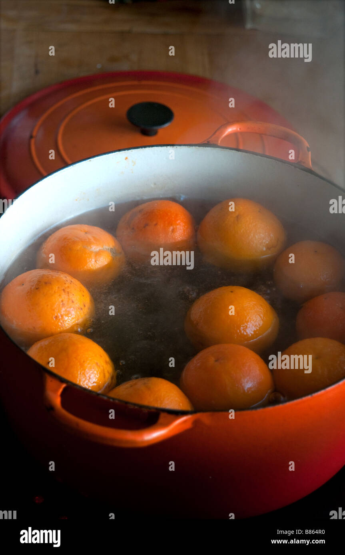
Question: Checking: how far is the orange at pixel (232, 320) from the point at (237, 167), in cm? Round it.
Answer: The estimated distance from the point at (237, 167) to the orange at pixel (232, 320) is 20 cm.

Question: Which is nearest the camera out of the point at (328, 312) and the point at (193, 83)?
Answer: Between the point at (328, 312) and the point at (193, 83), the one closer to the camera is the point at (328, 312).

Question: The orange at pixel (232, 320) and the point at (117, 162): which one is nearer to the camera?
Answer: Between the point at (117, 162) and the orange at pixel (232, 320), the nearer to the camera turns out to be the orange at pixel (232, 320).

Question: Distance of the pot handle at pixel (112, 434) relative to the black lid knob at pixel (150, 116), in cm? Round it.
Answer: The black lid knob at pixel (150, 116) and the pot handle at pixel (112, 434) are 43 cm apart.

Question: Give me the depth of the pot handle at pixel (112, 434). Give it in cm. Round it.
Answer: The pot handle at pixel (112, 434) appears at a camera distance of 46 cm.

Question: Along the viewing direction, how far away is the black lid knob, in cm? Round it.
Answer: The distance between the lens and the black lid knob is 78 cm.

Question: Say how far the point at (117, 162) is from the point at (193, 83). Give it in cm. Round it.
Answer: distance from the point at (117, 162) to the point at (193, 83) is roughly 25 cm

